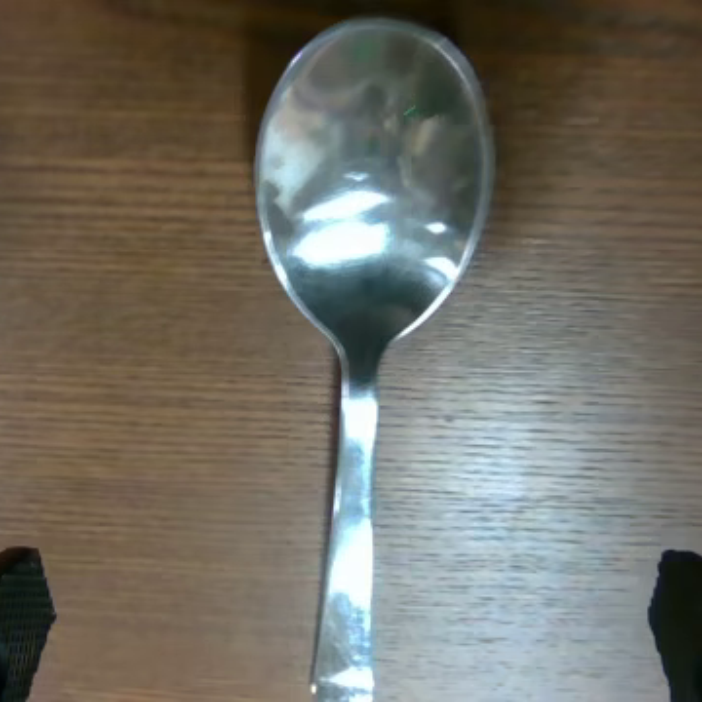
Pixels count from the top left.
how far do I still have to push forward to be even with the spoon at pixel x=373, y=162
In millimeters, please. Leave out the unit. 37
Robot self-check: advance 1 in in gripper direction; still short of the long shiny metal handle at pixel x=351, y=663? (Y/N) Y
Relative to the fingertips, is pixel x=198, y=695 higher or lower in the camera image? lower
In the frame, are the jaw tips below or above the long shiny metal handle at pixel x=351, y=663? above
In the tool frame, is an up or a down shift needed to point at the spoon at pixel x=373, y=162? up
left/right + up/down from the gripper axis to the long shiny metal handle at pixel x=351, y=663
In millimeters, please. right: 2; down: 86
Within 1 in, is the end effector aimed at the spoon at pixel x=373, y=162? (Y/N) N
